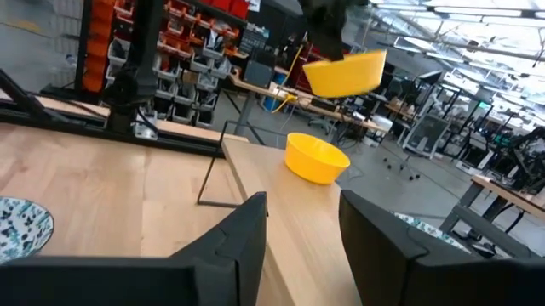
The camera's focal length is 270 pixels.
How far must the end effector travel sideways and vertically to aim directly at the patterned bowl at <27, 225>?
30.8cm left / 13.8cm down
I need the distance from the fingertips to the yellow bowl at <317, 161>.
32.6cm
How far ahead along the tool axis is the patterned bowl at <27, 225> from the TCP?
17.5cm
